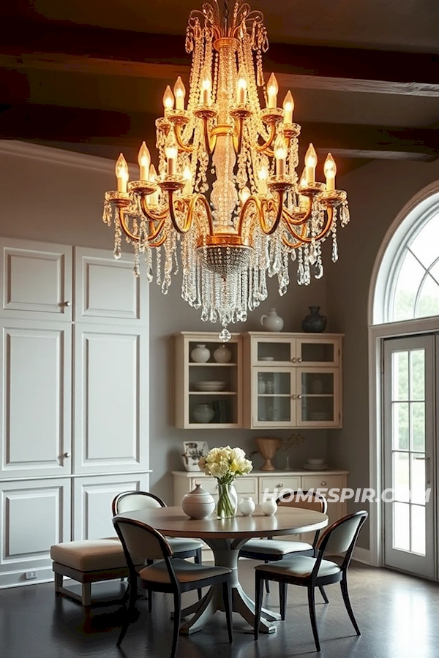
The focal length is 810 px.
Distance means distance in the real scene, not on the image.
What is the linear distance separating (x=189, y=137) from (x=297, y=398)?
356 centimetres

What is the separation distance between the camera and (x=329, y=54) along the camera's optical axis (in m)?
4.60

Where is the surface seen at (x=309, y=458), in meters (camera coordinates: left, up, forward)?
(-0.86, -1.23, 7.70)

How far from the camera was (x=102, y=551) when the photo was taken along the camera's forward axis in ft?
17.8

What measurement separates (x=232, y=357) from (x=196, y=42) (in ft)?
12.2

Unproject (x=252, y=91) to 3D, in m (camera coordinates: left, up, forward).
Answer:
(-0.17, 1.24, 4.20)

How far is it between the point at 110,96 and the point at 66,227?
1.37 meters

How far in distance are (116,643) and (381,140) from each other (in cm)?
398

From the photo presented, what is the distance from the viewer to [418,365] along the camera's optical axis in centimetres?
652

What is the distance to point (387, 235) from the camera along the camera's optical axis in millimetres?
6781

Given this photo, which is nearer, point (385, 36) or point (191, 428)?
point (385, 36)

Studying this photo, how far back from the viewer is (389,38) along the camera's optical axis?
455 cm

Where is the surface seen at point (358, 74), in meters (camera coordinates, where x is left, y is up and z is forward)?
(-0.79, 1.45, 4.59)

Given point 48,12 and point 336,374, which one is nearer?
point 48,12

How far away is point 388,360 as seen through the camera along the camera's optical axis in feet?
22.5

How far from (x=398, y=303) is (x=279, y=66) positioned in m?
2.94

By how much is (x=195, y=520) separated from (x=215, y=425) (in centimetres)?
232

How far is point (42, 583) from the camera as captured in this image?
605 cm

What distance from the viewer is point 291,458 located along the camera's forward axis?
763 cm

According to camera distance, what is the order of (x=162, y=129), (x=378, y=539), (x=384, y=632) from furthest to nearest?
(x=378, y=539), (x=384, y=632), (x=162, y=129)

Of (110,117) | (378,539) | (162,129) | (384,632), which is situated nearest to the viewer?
(162,129)

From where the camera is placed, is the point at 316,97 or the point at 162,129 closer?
the point at 162,129

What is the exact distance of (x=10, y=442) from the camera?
19.6 ft
